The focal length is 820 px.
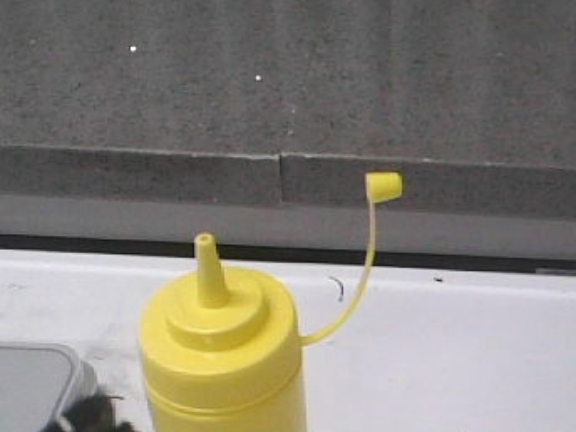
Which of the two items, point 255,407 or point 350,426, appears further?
point 350,426

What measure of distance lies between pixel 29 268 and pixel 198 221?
0.412 ft

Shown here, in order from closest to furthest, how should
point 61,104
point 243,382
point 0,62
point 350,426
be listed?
point 243,382 → point 350,426 → point 61,104 → point 0,62

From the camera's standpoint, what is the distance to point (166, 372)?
11.57 inches

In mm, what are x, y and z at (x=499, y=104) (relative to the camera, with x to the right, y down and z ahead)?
(150, -79, 576)

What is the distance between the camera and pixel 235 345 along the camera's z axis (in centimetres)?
29.6

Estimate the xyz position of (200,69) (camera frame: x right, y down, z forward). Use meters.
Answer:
(-0.067, -0.112, 0.641)

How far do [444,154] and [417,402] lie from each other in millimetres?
158

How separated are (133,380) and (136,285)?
0.090 m

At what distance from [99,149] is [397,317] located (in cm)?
22.5

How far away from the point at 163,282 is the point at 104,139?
10.5 centimetres

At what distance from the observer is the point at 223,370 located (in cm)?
29.1

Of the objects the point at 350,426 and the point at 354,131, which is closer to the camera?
the point at 350,426

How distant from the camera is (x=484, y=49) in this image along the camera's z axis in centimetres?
64.8

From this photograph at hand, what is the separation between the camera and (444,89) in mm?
598

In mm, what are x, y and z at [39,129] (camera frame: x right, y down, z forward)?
(-167, -58, 577)

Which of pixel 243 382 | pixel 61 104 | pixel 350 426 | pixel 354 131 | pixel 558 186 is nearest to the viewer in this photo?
pixel 243 382

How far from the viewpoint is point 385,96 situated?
59.3 cm

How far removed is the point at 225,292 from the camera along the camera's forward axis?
0.301 m

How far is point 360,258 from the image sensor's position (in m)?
0.593

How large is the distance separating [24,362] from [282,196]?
0.614 ft

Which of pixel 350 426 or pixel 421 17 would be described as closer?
pixel 350 426

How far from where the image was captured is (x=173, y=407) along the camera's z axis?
30.2cm
